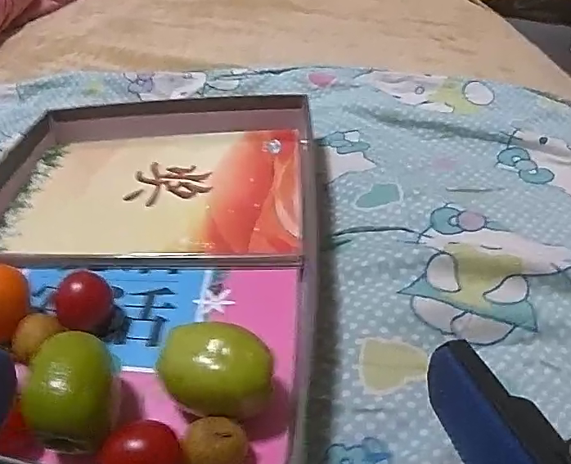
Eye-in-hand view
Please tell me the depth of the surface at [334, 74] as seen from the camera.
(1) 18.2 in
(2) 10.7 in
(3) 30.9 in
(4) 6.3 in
(1) 18.2 in

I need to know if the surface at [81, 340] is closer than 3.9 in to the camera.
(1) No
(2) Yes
(1) No

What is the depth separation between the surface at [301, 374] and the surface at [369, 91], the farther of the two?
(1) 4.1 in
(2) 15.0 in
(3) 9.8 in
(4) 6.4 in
(3) 9.8 in

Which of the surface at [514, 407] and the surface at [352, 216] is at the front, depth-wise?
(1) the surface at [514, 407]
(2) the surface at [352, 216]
(1) the surface at [514, 407]

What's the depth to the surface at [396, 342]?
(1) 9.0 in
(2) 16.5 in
(1) 9.0 in

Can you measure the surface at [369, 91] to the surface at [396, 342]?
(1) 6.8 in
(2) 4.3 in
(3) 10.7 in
(3) 10.7 in

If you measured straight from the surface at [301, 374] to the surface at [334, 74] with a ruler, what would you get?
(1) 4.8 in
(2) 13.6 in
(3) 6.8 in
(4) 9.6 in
(2) 13.6 in

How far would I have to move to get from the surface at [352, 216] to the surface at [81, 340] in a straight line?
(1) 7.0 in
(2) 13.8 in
(1) 7.0 in

